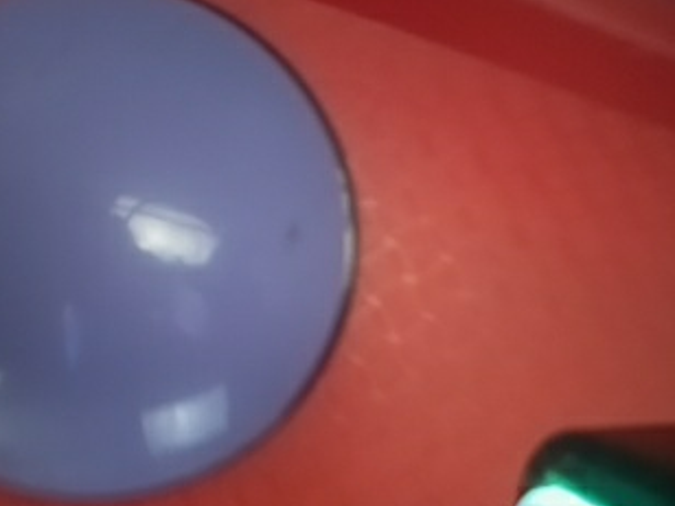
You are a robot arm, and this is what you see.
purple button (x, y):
(88, 235)
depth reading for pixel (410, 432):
144 mm
